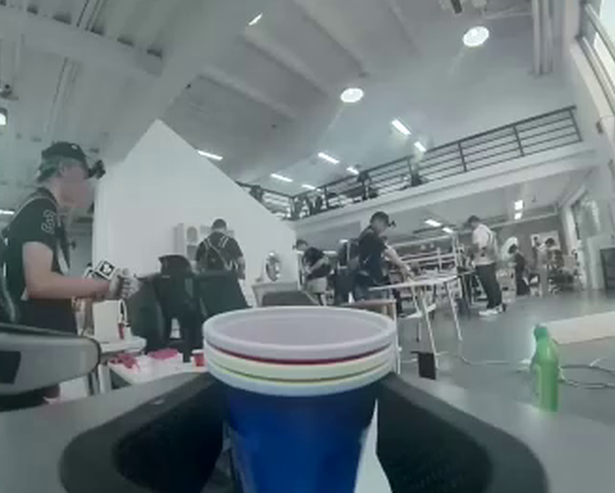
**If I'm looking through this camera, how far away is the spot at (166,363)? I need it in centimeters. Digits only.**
145.1

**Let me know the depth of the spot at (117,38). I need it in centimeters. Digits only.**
151.5

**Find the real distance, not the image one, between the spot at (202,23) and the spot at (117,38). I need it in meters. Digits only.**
0.724

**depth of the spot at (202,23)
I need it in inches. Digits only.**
55.7

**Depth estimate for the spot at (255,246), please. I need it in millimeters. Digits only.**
5256

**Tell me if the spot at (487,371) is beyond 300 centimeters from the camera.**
no

